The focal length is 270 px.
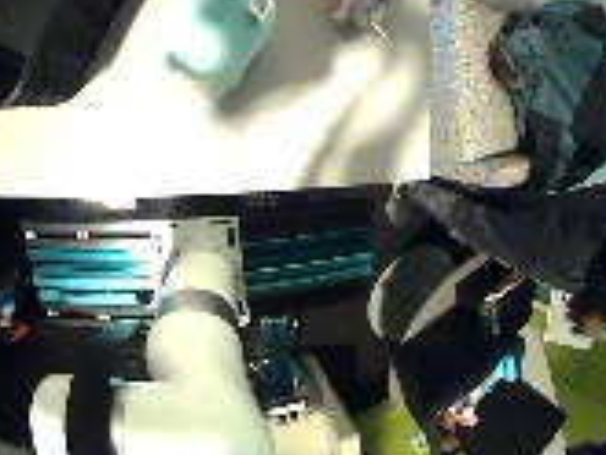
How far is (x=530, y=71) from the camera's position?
2.310ft

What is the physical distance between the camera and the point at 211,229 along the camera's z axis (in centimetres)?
40.4

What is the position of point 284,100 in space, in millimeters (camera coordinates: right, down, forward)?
(-28, -168, 344)

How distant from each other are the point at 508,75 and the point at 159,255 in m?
1.177

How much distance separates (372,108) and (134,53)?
1.135 ft

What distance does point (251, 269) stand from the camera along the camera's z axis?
1.487 feet

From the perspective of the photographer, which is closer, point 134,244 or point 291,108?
point 291,108

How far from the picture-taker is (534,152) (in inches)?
30.98

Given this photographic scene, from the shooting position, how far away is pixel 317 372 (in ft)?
4.097

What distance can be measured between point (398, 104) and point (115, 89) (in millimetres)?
410

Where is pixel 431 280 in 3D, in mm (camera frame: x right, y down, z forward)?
(743, 342, 1537)

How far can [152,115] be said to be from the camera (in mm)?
306

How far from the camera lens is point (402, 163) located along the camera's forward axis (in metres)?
0.422

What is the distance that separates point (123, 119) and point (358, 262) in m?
0.433

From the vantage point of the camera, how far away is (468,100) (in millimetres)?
779

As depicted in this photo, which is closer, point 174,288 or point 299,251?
point 174,288

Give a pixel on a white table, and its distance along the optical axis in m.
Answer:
(269,137), 0.355 m

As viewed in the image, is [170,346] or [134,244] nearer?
[170,346]

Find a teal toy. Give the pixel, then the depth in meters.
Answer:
(222, 27), 0.226 meters
